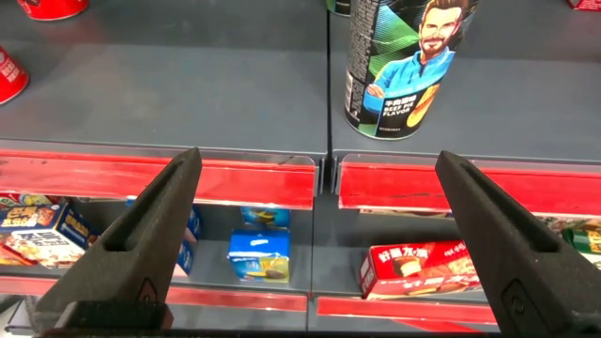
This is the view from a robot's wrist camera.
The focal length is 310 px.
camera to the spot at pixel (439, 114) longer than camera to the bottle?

Not in the image

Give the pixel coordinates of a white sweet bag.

Not visible

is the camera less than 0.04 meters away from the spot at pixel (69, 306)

No

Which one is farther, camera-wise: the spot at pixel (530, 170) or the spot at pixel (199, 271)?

The spot at pixel (199, 271)

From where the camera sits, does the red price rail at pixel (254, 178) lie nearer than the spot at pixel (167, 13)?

Yes

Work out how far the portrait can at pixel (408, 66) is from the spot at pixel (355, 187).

0.097 meters

